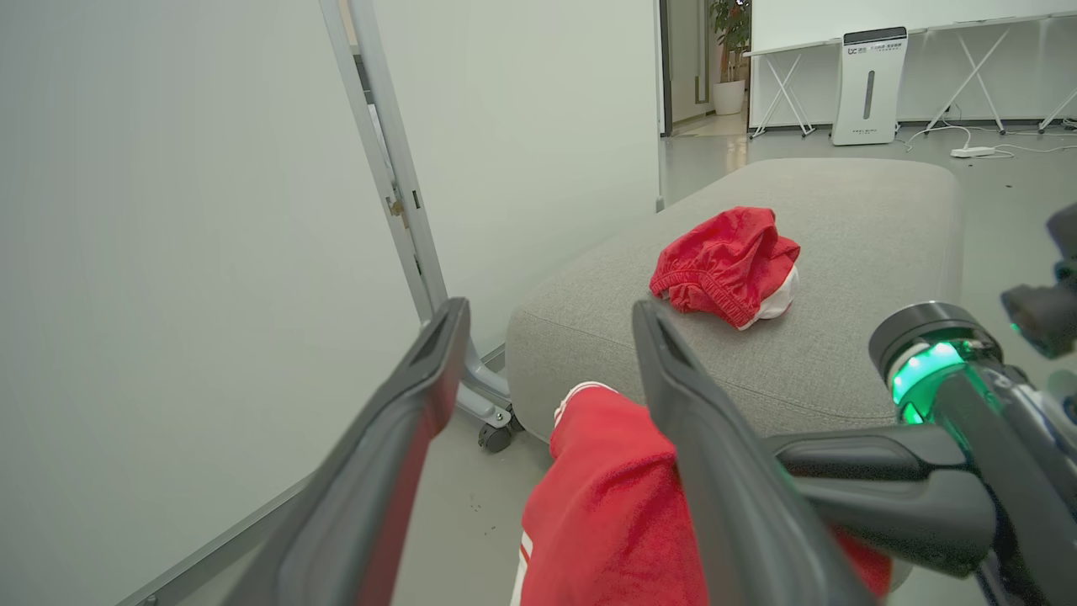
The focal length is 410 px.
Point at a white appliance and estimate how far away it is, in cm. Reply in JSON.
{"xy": [872, 49], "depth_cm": 247.4}
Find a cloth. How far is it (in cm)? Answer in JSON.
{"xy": [727, 276], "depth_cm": 43.7}
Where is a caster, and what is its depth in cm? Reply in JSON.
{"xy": [495, 436], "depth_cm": 80.3}
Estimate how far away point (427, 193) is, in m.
0.809
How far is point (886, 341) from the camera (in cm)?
17.5
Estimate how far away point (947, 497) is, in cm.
10.8
